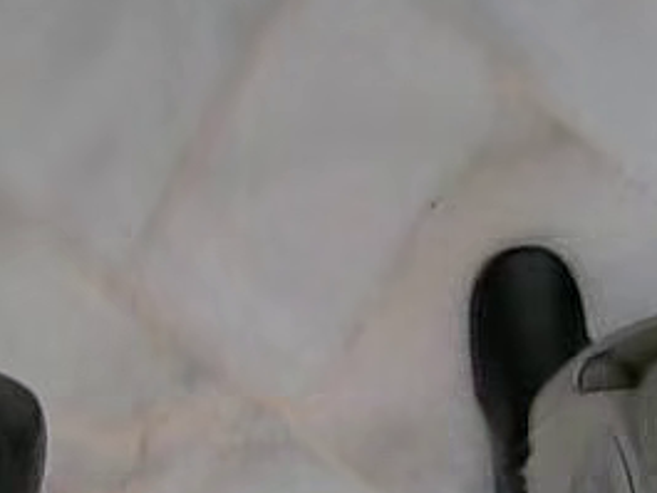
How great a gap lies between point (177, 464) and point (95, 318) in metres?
0.112

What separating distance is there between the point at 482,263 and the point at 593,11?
16.7cm

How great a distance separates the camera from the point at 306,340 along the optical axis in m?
0.653

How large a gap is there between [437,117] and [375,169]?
5.0cm

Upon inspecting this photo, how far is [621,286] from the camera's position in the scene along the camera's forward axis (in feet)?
2.084

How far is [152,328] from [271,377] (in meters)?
0.086

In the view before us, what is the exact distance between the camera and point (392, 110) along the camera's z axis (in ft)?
2.119

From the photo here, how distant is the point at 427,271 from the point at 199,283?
0.148m

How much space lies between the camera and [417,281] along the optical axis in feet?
2.117

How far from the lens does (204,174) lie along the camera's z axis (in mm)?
658

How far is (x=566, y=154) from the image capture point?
638 mm

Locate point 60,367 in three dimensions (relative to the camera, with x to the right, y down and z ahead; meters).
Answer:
(-0.180, 0.082, 0.671)

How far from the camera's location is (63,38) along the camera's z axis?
666 mm

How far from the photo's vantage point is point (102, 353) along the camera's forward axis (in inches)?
26.29

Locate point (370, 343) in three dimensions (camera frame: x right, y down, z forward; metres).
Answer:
(0.027, 0.063, 0.648)

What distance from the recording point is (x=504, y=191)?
0.641m

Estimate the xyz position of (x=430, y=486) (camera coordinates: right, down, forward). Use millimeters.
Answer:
(67, 157, 645)

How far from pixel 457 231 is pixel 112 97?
23.8 cm
